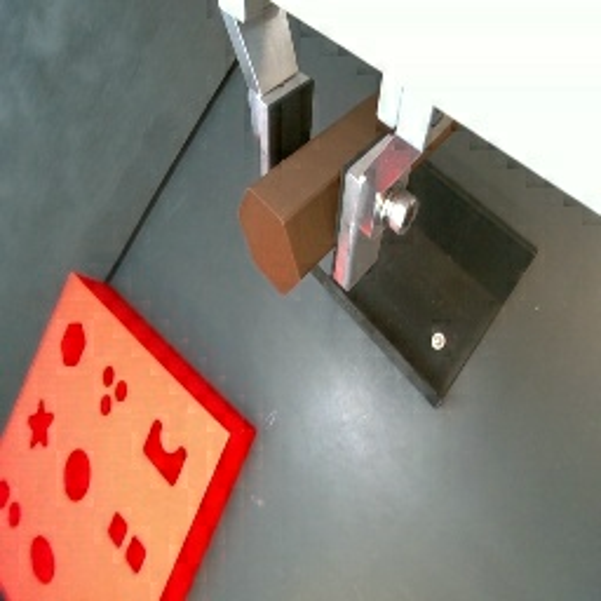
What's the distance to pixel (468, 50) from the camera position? Looks like 6.8cm.
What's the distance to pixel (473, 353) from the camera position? Looks like 28.2cm.
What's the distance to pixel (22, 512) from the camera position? Looks like 36.0cm.
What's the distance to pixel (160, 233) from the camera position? Looks like 41.0cm.
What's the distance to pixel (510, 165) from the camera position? Looks like 29.2cm.
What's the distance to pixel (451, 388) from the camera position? Looks like 28.4cm.
